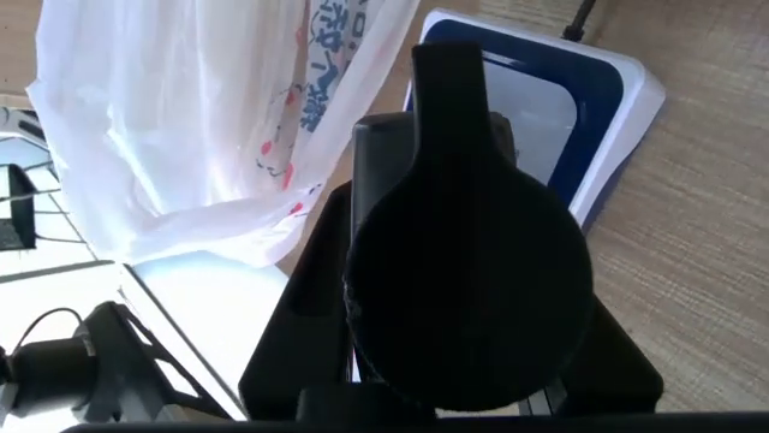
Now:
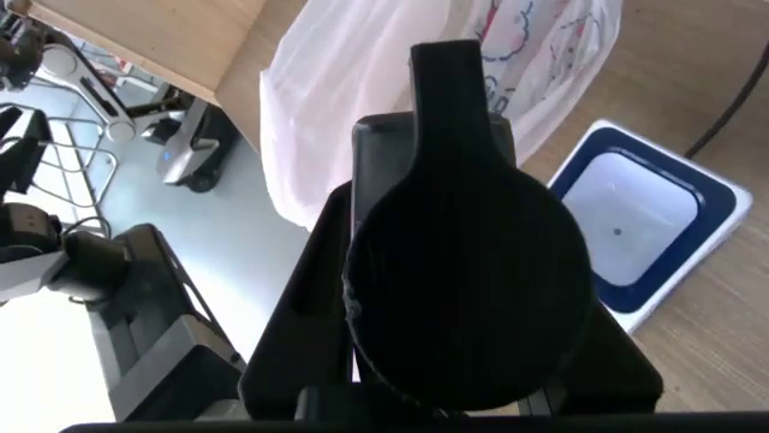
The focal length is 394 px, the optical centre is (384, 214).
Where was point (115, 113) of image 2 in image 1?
hidden
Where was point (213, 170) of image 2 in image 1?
hidden
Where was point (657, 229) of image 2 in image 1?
[543, 148]
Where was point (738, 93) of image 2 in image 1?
out of view
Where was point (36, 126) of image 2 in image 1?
[15, 181]
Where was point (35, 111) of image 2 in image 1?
[8, 166]
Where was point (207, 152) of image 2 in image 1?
hidden
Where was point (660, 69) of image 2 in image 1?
out of view
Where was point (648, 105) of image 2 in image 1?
out of view
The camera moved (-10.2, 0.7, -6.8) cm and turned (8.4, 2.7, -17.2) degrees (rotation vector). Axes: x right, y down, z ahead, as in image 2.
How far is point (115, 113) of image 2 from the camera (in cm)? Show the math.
Match in image 1: hidden, so can't triangulate
Depth by eye ≈ 154.7 cm
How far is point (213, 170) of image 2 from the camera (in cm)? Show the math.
Match in image 1: hidden, so can't triangulate
Depth by eye ≈ 183.4 cm
